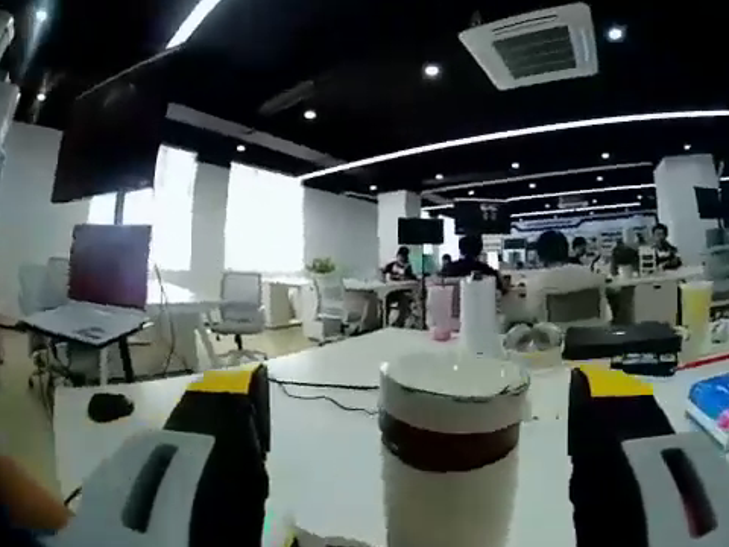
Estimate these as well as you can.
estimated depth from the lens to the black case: 0.59 m.
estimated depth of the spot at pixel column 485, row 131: 3.70 m.
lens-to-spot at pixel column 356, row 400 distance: 0.58 m.
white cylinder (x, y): column 477, row 313
